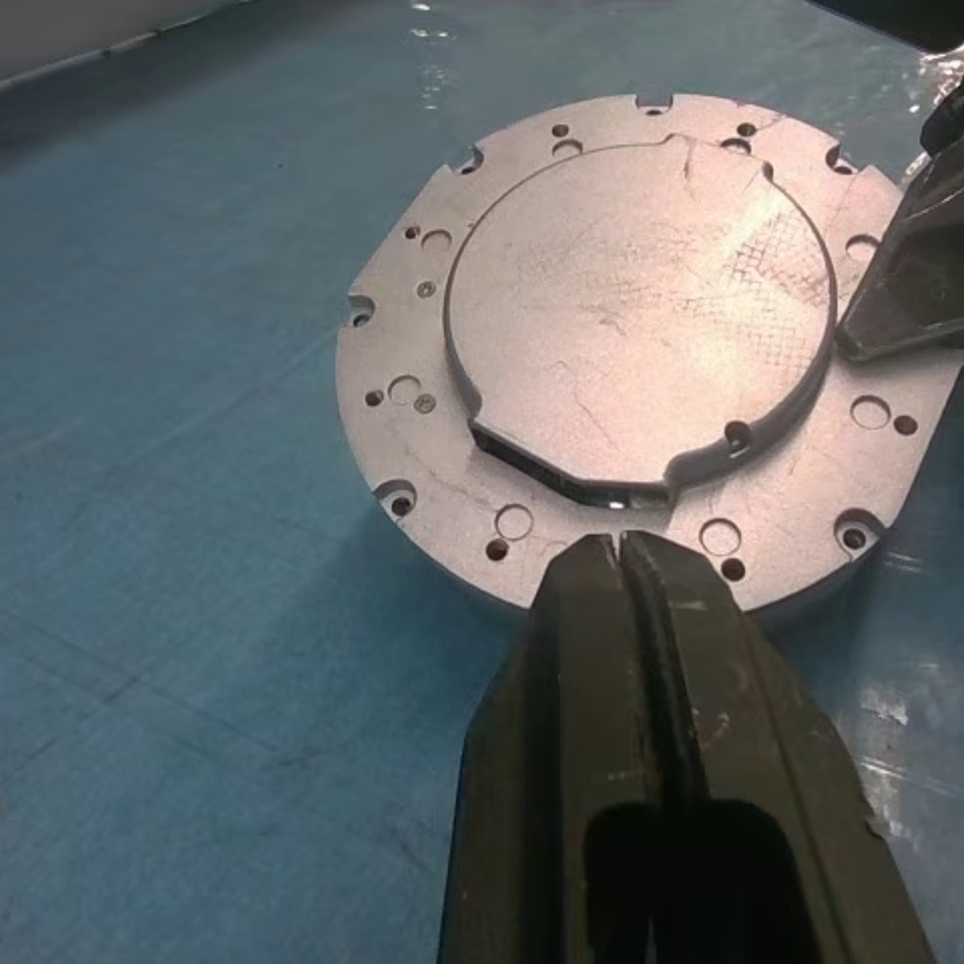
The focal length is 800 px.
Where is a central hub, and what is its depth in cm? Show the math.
Location: (641, 306)
Opposite edges: (470, 411), (809, 223)
Span in pixels = √((809 - 470)² + (411 - 223)²) = 388 px
Real span ≈ 5.8 cm
Depth = focal length · real span / span in pixels = 800 · 5.8 / 388 = 12.0 cm
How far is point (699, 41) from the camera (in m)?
0.37
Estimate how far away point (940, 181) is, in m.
0.11
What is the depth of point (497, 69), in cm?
36.9
